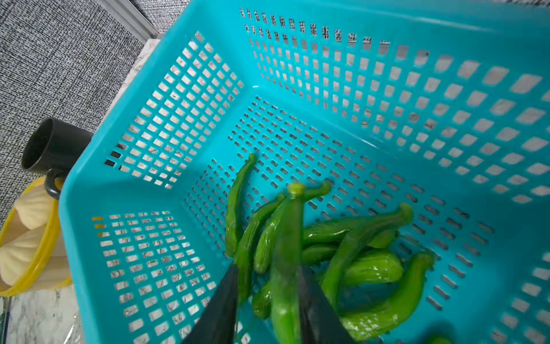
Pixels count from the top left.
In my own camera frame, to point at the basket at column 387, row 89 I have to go up.
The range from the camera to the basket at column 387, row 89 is 140 mm.
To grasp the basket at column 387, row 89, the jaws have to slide right.
